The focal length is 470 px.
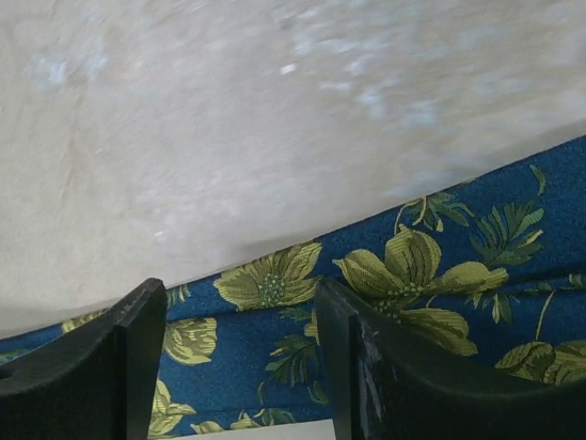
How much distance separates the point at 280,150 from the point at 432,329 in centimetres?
7.3

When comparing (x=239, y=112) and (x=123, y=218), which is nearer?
(x=239, y=112)

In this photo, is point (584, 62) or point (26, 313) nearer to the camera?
point (584, 62)

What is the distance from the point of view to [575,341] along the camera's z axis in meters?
0.128

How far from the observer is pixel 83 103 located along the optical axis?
17.6cm

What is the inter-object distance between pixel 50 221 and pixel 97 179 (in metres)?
0.035

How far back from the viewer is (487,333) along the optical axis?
13.5cm

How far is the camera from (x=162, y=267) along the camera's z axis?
0.177 m

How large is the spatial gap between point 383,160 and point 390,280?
0.118ft

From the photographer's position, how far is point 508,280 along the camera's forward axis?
13.3 centimetres

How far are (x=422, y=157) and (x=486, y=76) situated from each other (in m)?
0.026

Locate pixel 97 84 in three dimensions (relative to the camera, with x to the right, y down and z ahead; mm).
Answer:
(-75, -52, 172)

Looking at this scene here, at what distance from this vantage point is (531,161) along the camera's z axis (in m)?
0.127

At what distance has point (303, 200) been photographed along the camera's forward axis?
15.3cm

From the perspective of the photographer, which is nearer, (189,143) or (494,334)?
(494,334)

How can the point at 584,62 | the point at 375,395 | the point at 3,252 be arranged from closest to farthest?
1. the point at 375,395
2. the point at 584,62
3. the point at 3,252

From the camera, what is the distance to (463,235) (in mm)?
134

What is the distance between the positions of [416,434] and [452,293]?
0.254 ft

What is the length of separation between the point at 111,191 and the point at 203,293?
56 mm

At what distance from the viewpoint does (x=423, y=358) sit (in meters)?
0.085

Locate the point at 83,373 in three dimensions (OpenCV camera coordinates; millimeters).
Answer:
(-35, 25, 73)

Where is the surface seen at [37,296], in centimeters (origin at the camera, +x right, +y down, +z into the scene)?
(-12.0, 3.6, 20.6)

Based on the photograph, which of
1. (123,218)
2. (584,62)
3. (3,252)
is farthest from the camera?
(3,252)
